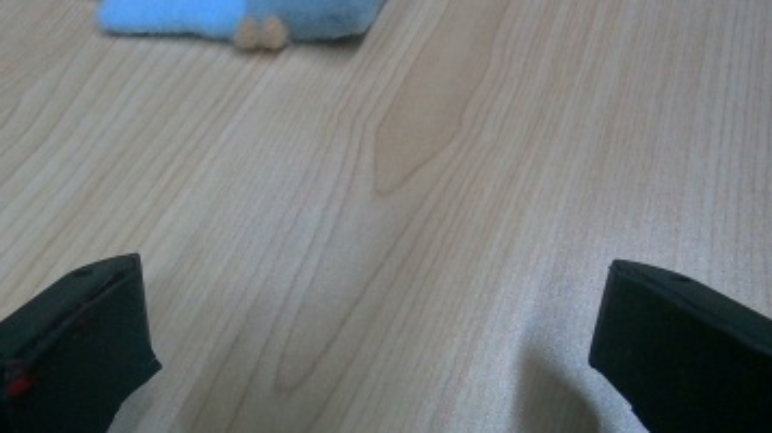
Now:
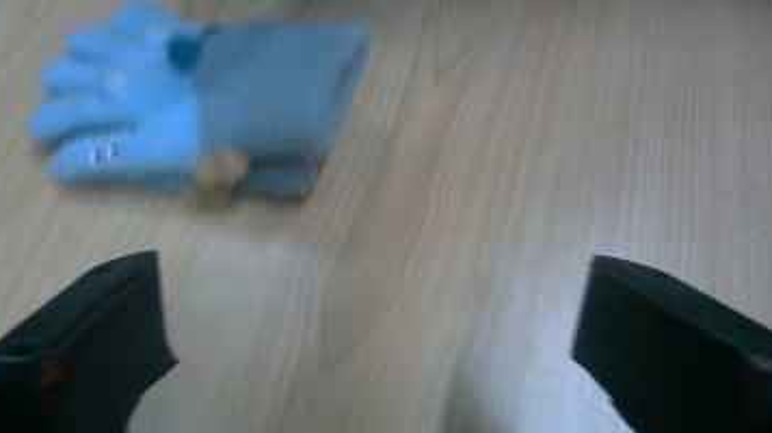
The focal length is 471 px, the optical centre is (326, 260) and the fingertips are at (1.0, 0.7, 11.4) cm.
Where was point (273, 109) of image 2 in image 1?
out of view
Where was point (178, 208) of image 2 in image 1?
[227, 54]
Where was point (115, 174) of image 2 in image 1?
[158, 29]
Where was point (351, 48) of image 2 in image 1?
out of view
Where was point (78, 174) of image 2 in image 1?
[121, 28]
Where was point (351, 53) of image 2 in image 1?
out of view
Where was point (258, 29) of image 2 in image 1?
out of view
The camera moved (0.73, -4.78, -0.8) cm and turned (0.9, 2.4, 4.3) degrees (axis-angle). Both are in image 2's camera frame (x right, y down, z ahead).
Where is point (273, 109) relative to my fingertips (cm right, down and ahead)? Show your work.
Match in image 1: out of view, so can't triangulate
Depth by eye ~ 14.7 cm
Right of the camera = (x - centre x) * depth / focal length = (273 - 326) * 14.7 / 471 = -1.7 cm
Down from the camera = (y - centre y) * depth / focal length = (109 - 260) * 14.7 / 471 = -4.7 cm
Offset = (right, down, depth) - fingertips = (-1.7, -4.7, 14.7) - (1.0, 0.7, 11.4) = (-2.7, -5.4, 3.3) cm
Would closing now pinch that exact spot? no
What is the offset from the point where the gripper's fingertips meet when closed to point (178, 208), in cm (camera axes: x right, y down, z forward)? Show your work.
Match in image 1: (227, 54)
Lens distortion: small
With the camera's turn undone = (227, 54) rotated by (-0.9, -2.4, -4.3) degrees = (192, 69)
Parallax in y = 69 - 208 = -139 px
Pixels from centre = 69 - 260 = -191 px
Depth = (focal length * move down - pixels from centre * move ahead) / parallax = (471 * (-4.78) - (-191) * (-0.8)) / (-139) = (-2251.38 - 152.8) / (-139) = -2404.18 / (-139) = 17.3 cm
Right of the camera = (x - centre x) * depth / focal length = (178 - 326) * 17.3 / 471 = -5.4 cm
Down from the camera = (y - centre y) * depth / focal length = (208 - 260) * 17.3 / 471 = -1.9 cm
Offset = (right, down, depth) - fingertips = (-5.4, -1.9, 17.3) - (1.0, 0.7, 11.4) = (-6.4, -2.6, 5.9) cm
Would closing now pinch that exact spot? no
